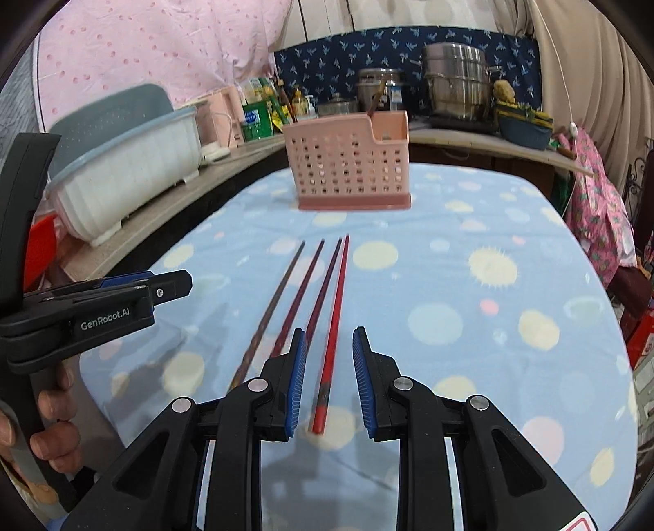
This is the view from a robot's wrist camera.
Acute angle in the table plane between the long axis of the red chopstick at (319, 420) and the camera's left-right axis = 77°
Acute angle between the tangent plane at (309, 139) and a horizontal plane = 88°
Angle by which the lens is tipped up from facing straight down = 53°
